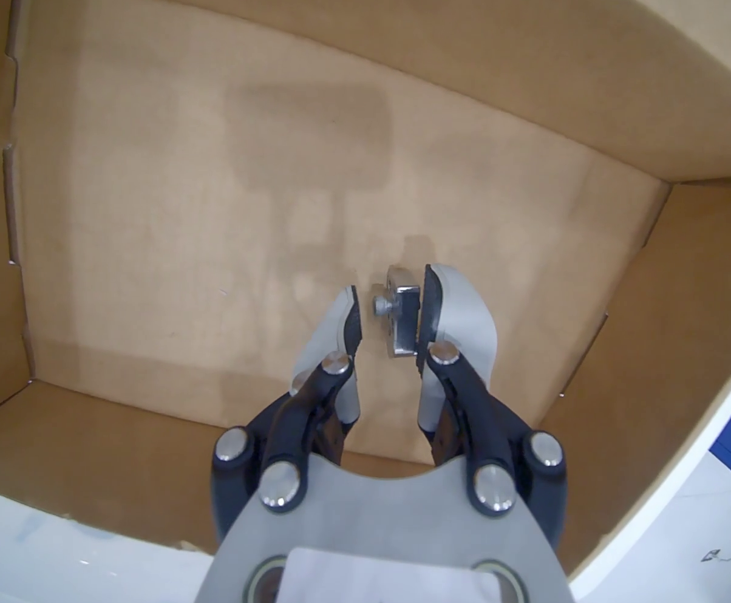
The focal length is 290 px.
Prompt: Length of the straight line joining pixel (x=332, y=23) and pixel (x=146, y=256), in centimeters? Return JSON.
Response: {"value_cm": 12.4}

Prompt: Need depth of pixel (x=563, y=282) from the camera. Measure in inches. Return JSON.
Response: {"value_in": 5.5}

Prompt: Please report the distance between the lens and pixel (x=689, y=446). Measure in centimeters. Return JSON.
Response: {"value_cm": 10.3}

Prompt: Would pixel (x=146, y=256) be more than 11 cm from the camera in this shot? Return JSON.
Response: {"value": true}

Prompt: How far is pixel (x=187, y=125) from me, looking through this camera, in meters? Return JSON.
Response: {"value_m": 0.115}

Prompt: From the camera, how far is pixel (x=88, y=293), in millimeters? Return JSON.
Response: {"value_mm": 141}

